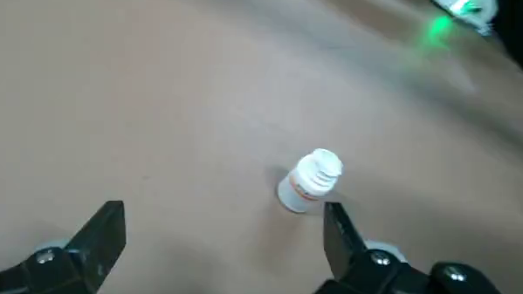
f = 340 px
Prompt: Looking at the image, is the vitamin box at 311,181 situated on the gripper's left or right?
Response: Right.

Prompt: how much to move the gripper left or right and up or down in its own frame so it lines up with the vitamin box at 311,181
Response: Right: 5.9cm, down: 3.0cm.

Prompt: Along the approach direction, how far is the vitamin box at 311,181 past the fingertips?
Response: 11.1cm.

